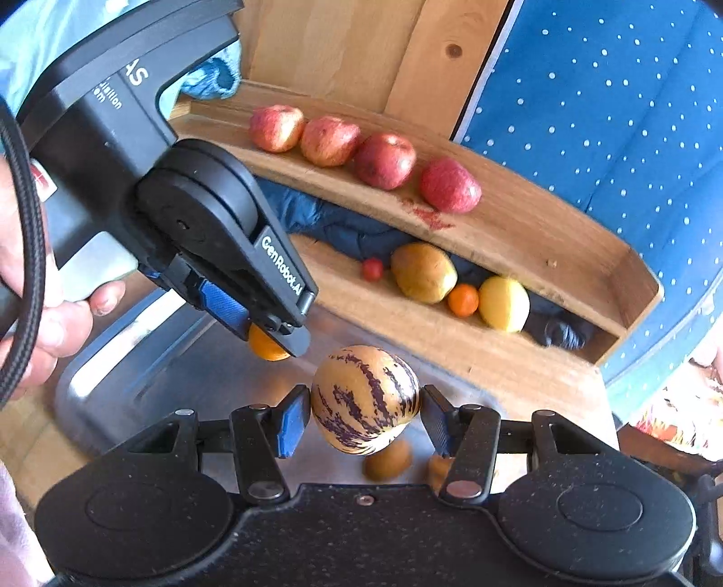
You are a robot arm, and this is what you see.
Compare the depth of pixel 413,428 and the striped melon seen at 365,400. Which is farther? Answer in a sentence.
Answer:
Comparing the striped melon seen at 365,400 and pixel 413,428, the more distant object is pixel 413,428.
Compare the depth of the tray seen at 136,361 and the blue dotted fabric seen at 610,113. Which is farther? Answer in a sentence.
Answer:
Comparing the blue dotted fabric seen at 610,113 and the tray seen at 136,361, the more distant object is the blue dotted fabric.
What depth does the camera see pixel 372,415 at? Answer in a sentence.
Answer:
Seen from the camera, pixel 372,415 lies at a depth of 0.123m.
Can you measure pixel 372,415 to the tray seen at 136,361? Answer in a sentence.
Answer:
The real-world distance between pixel 372,415 and the tray seen at 136,361 is approximately 0.189m.
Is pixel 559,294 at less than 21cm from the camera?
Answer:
No
